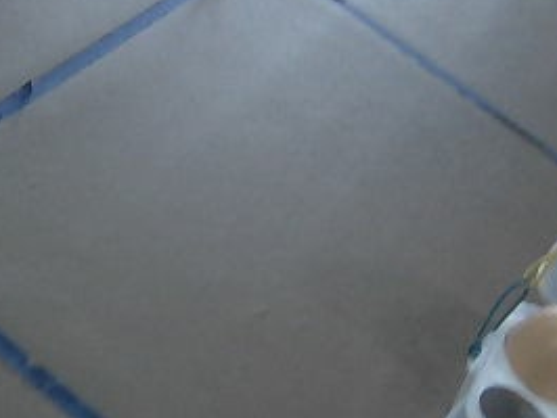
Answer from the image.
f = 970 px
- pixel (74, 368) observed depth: 38.8 cm
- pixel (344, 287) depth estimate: 47.1 cm
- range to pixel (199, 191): 47.5 cm
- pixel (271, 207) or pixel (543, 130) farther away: pixel (543, 130)
